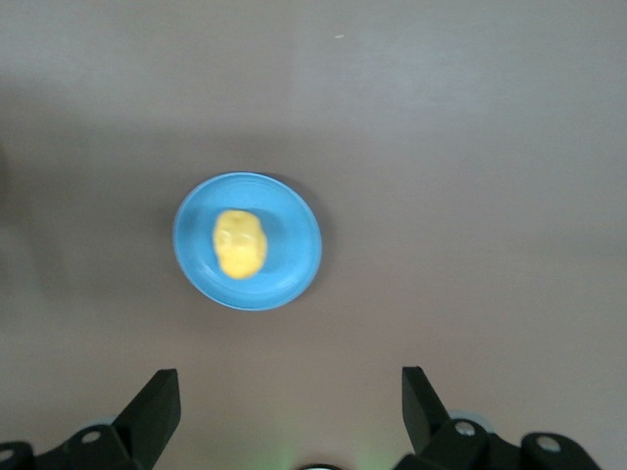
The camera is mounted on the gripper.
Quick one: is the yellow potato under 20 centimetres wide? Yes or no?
Yes.
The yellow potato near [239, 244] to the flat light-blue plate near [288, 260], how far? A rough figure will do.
8 centimetres.
